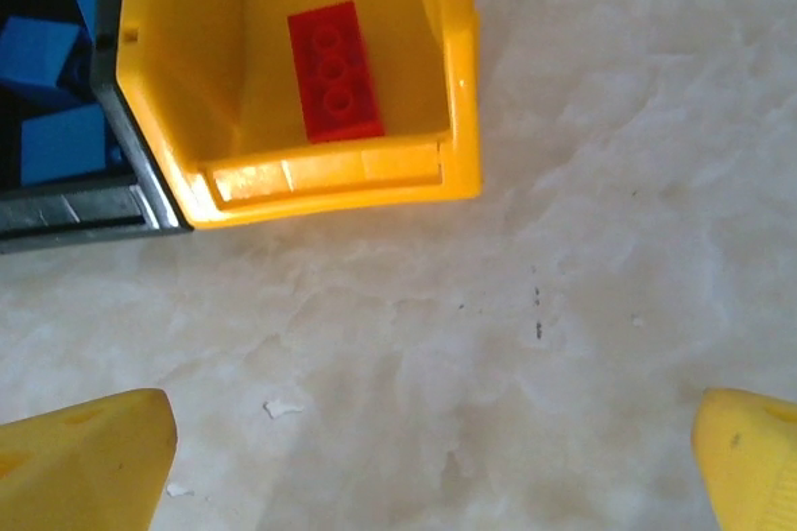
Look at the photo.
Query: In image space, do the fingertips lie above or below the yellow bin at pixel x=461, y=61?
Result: below
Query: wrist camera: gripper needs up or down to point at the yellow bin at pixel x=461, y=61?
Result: up
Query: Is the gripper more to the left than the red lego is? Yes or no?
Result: no
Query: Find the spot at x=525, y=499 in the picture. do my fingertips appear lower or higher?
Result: higher
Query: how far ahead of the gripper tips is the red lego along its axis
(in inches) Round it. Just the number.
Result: 7
